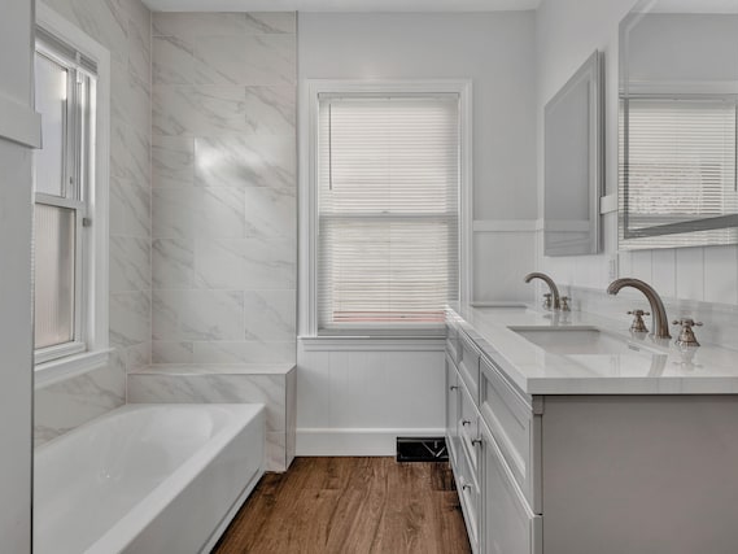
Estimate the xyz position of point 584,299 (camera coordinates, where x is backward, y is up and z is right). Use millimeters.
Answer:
(-2230, -97, 949)

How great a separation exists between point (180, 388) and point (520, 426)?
222 centimetres

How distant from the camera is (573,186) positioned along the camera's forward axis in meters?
2.27

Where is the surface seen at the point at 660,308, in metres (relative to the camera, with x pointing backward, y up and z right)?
(-1.42, -0.09, 0.82)

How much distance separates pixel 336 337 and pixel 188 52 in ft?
6.20

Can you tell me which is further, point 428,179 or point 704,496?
point 428,179

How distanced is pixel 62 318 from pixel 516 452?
87.4 inches

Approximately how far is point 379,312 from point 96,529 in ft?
5.62

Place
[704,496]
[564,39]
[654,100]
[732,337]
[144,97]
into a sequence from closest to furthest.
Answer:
[704,496], [732,337], [654,100], [564,39], [144,97]

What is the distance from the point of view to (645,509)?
3.13 ft

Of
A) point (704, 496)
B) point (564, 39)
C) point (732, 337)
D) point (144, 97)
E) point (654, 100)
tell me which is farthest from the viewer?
point (144, 97)

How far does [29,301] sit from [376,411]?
2.55 m

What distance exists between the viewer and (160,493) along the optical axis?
5.51ft

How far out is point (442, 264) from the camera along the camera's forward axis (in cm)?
303

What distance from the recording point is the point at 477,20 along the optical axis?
9.72ft

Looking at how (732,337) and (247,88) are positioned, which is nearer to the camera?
(732,337)

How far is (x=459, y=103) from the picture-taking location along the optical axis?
9.76 ft

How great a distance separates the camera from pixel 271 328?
3.03m

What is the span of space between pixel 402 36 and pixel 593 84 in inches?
51.9

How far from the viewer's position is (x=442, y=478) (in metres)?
2.65

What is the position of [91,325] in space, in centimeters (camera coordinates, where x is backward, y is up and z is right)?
(-256, -24, -138)

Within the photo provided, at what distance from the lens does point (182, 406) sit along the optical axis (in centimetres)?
274

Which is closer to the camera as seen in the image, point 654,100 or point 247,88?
point 654,100
